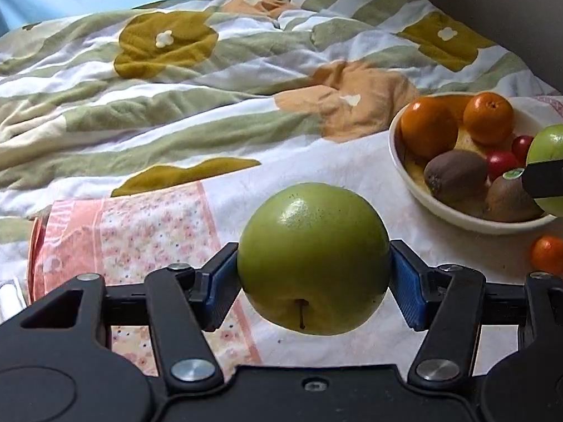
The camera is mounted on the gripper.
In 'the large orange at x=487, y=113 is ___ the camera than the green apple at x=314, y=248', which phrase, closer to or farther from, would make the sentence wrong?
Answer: closer to
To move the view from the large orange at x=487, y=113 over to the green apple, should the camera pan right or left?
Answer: left
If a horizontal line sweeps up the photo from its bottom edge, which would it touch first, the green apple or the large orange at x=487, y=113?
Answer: the green apple
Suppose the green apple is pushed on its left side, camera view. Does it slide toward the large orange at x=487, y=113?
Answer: yes
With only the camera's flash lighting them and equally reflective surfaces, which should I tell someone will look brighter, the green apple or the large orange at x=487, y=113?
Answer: the green apple
